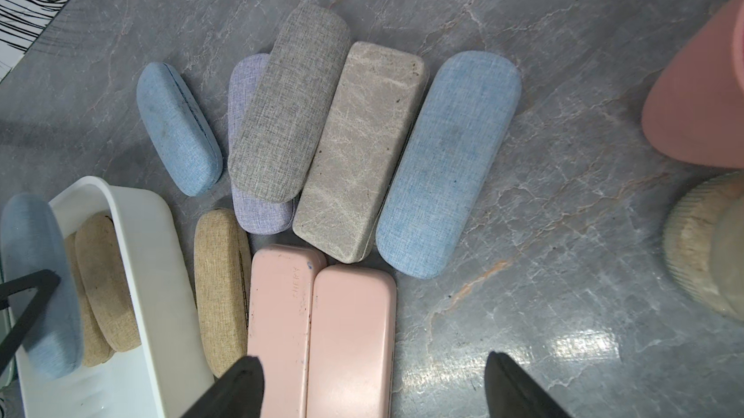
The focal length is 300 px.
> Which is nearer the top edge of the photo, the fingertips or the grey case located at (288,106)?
the grey case located at (288,106)
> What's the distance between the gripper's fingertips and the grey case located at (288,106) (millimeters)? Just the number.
196
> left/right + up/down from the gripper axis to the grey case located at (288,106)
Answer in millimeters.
70 to the left / 45 up
